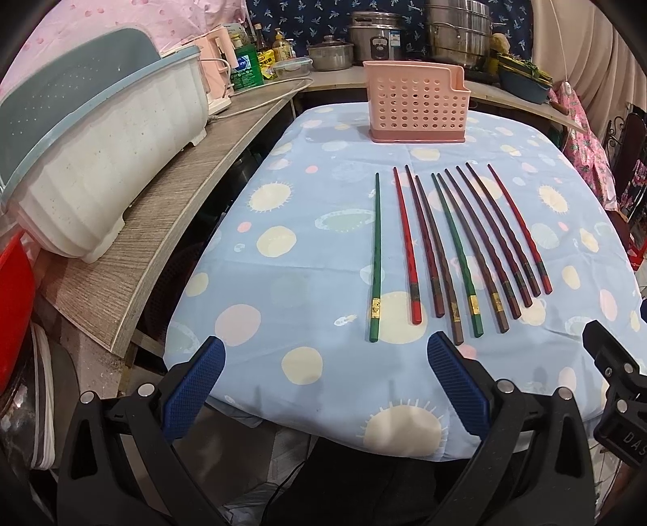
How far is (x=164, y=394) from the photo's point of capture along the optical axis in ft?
0.204

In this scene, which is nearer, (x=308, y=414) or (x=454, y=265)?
(x=308, y=414)

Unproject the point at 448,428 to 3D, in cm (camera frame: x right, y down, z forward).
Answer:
(9.7, 13.0, 14.4)

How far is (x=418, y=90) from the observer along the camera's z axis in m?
0.310

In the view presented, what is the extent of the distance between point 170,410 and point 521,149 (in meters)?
0.611

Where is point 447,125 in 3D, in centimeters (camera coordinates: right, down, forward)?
(21.9, -24.5, 35.7)

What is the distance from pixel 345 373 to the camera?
0.618 feet

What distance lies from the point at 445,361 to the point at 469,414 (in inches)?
1.12

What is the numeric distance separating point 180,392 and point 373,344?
0.537ft

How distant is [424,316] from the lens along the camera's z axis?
0.207 m

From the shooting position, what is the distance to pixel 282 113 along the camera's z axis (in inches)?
25.26

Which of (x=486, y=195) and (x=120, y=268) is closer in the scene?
(x=120, y=268)

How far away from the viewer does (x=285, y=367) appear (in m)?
0.198

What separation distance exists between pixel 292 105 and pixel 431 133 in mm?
489

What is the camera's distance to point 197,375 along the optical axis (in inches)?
3.19

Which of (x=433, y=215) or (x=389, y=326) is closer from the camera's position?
(x=389, y=326)

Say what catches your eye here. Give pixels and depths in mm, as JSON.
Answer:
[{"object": "lone green chopstick", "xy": [376, 259], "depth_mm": 250}]

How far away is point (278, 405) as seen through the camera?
180mm
